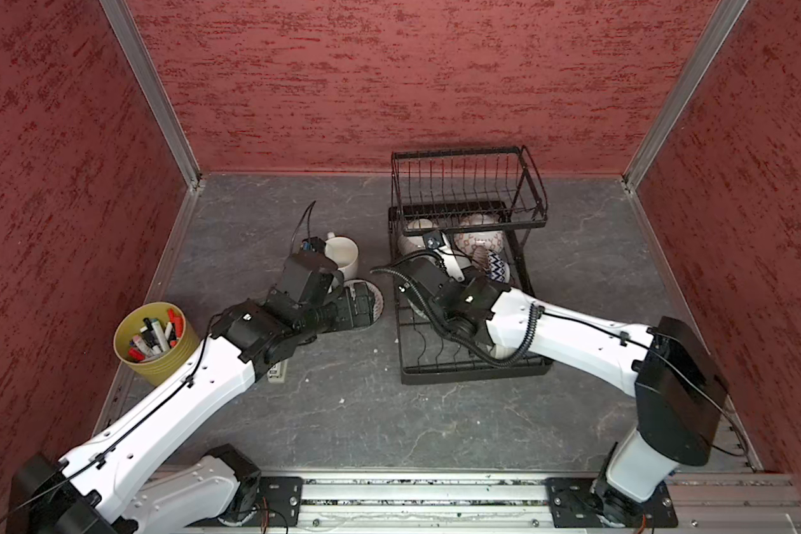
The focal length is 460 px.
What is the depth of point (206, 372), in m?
0.489
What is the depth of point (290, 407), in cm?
85.3
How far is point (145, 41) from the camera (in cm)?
97.9
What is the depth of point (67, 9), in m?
0.796
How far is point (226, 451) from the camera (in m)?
0.676
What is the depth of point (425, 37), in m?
0.959
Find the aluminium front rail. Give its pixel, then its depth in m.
(701, 503), 0.766 m
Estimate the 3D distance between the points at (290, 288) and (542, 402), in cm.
55.8
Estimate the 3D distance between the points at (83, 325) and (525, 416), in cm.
82.7
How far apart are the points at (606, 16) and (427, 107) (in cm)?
41.1
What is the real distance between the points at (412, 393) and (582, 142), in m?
0.763
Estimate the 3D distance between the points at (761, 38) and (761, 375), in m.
0.621
